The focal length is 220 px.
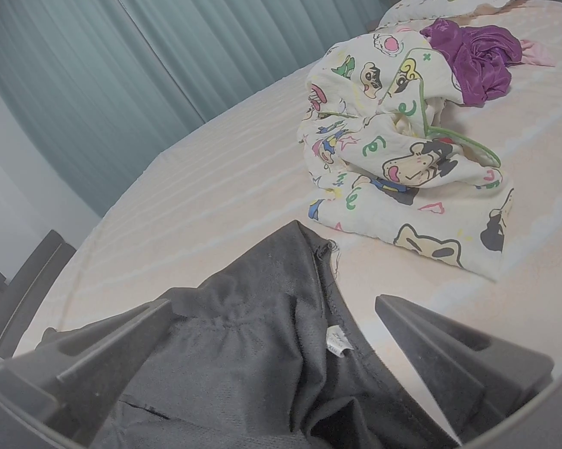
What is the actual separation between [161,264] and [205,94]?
1.441 metres

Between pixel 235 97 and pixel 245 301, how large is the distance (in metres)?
1.541

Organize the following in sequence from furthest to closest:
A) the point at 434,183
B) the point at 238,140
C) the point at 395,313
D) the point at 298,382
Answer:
1. the point at 238,140
2. the point at 434,183
3. the point at 298,382
4. the point at 395,313

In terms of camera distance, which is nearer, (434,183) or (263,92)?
(434,183)

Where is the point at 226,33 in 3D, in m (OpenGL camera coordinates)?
(-0.339, 1.195, -1.069)

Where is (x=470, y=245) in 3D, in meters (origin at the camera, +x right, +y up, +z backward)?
(0.116, -0.016, -0.114)

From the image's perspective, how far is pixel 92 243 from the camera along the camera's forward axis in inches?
24.46

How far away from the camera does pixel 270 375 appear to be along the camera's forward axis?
4.55 inches

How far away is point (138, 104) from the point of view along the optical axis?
1.306m

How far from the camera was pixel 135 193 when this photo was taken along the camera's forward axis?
80.6 centimetres

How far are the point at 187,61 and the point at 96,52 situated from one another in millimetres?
743

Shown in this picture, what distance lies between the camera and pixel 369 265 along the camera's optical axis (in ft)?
0.525

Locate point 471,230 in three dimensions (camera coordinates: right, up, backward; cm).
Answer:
(12.5, -0.8, -12.2)

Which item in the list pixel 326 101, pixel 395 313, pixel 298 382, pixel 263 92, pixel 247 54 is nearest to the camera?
pixel 395 313

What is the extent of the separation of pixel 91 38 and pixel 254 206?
6.283ft

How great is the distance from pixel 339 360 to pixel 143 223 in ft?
1.648

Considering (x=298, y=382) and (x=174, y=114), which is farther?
(x=174, y=114)

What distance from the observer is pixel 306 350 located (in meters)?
0.122

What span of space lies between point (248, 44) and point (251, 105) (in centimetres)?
72.3

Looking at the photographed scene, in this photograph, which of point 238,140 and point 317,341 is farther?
point 238,140

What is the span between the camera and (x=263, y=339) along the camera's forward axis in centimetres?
13.3

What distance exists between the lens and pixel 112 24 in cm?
87.7

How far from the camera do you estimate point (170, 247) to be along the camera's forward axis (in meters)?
0.326
